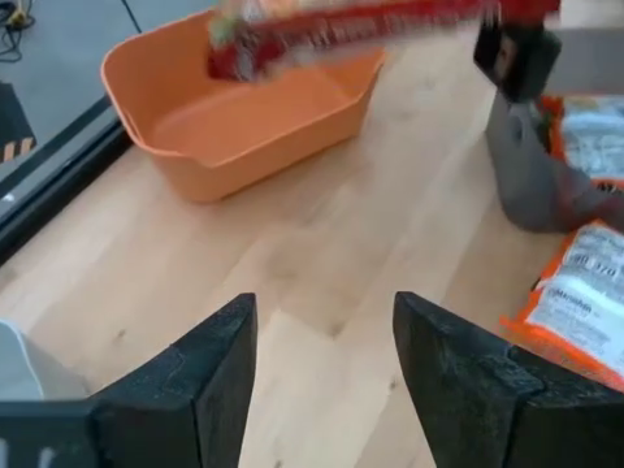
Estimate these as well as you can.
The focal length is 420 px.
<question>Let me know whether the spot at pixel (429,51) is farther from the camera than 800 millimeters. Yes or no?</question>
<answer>no</answer>
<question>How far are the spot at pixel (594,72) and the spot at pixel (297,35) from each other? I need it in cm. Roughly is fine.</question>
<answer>30 centimeters</answer>
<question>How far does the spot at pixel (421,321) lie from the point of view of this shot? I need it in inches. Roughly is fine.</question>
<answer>4 inches</answer>
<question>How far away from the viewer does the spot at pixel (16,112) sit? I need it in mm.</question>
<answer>1570 millimeters</answer>
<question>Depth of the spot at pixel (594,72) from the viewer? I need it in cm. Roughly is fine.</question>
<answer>35 centimeters</answer>
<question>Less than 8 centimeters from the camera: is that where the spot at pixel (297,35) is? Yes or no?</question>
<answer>no</answer>
